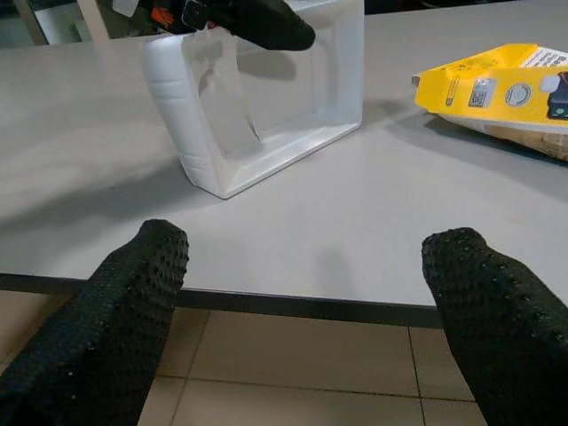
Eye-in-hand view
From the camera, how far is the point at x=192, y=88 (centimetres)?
19.5
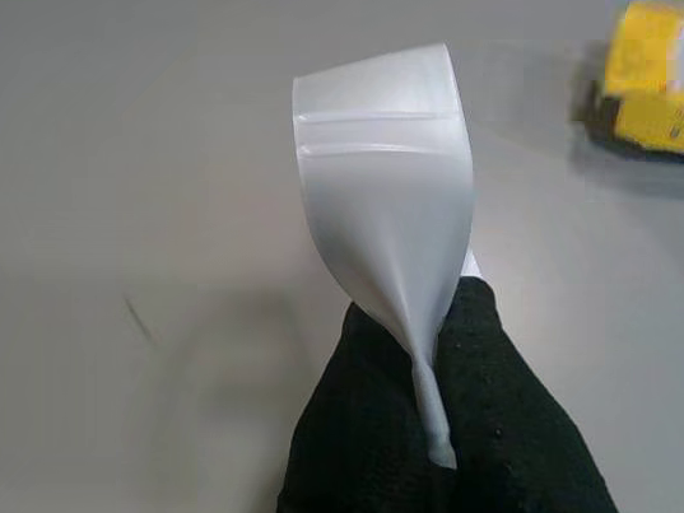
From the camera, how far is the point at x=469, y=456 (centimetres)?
5.9
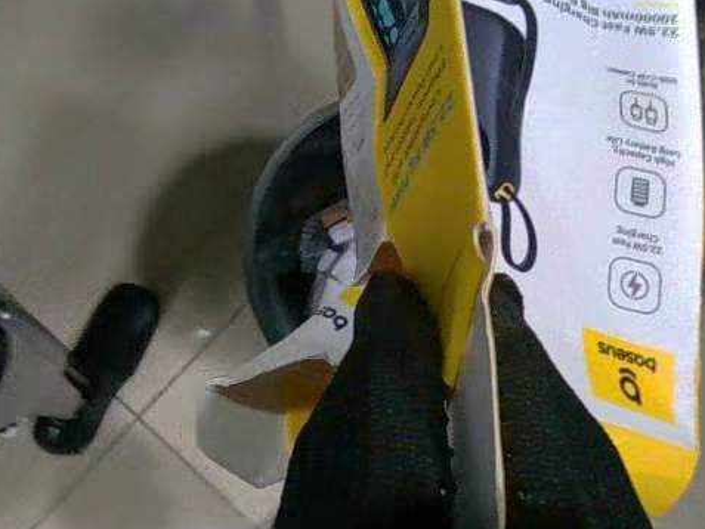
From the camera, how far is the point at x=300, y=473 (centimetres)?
6.3
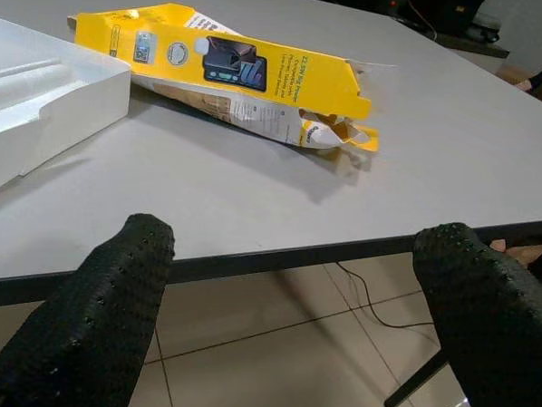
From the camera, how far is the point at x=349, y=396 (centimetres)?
84.9
